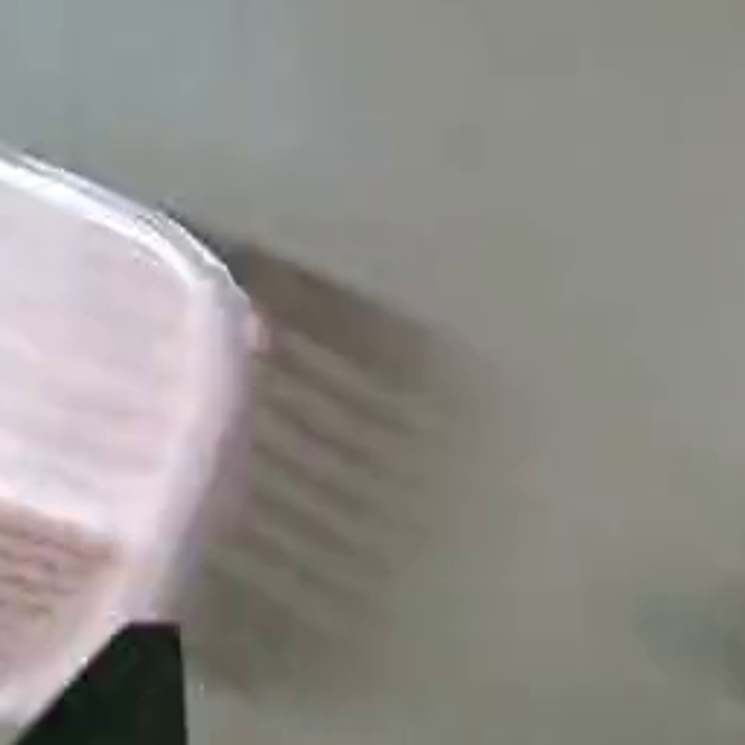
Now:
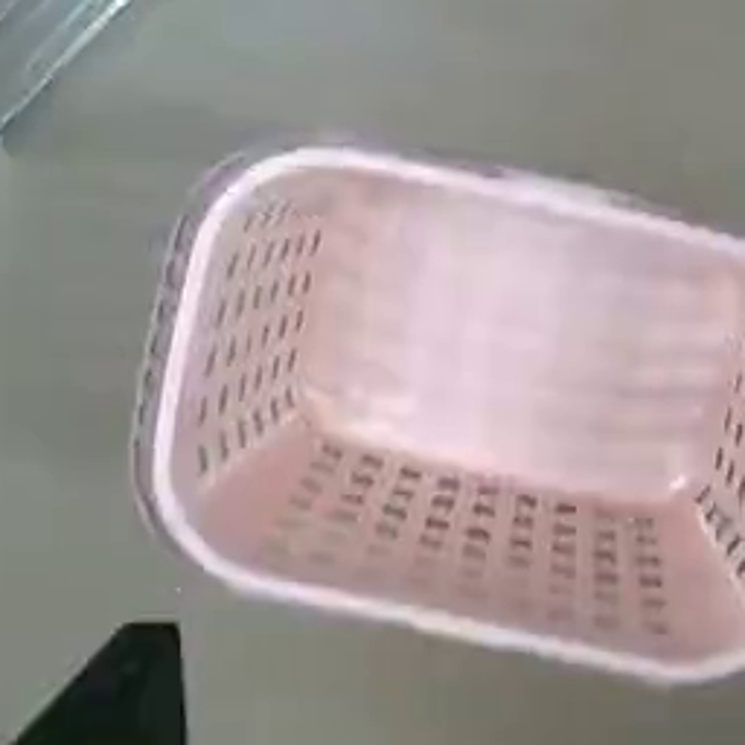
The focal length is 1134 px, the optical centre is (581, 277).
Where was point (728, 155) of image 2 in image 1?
[273, 176]
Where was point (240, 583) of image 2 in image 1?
out of view
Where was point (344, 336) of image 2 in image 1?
out of view
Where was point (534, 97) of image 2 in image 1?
[72, 85]
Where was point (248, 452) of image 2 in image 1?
out of view
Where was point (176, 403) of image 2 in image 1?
out of view
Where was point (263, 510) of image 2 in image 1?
out of view
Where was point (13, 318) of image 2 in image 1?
out of view
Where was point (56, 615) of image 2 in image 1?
out of view
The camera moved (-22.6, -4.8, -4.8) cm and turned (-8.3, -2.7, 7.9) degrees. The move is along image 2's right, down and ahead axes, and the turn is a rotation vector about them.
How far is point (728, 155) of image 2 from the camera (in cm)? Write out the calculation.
Match in image 1: (273, 176)
Lens distortion: small
Corrected for the turn = (273, 176) rotated by (8.3, 2.7, -7.9) degrees = (301, 50)
Shift in x = 301 - 728 = -427 px
Pixels from centre = 301 - 581 = -280 px
Depth = (focal length * move right - pixels from centre * move ahead) / shift = (1134 * (-22.6) - (-280) * (-4.8)) / (-427) = (-25628.4 - 1344) / (-427) = -26972.4 / (-427) = 63.2 cm
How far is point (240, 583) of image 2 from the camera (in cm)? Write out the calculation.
Match in image 1: out of view, so can't triangulate
Depth ~ 47.6 cm
